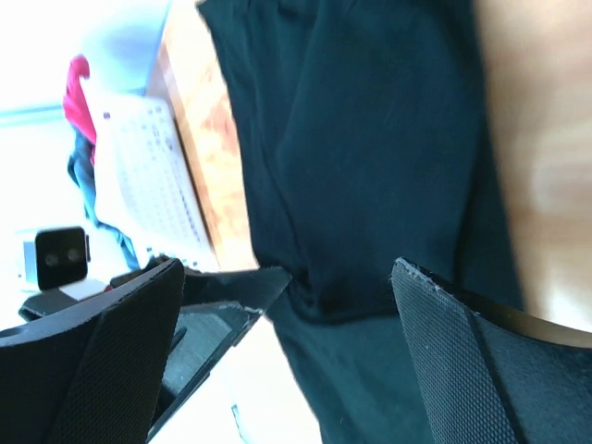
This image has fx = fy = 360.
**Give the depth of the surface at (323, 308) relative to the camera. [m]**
Maybe 0.218 metres.

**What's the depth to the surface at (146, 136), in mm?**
I'd estimate 481 millimetres.

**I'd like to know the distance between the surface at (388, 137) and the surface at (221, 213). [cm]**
Best guess: 32.7 centimetres.

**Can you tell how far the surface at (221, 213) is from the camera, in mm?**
Roughly 454 millimetres.

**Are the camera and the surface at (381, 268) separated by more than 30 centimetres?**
No.

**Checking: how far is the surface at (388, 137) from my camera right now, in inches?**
I'd say 6.1 inches.

